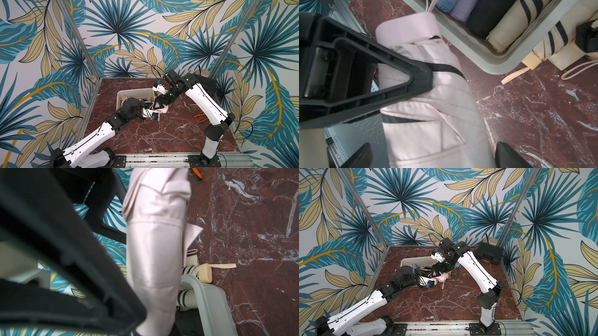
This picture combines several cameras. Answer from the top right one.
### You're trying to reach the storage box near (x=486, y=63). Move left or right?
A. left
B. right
B. right

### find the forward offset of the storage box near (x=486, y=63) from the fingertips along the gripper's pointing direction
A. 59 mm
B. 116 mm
B. 116 mm

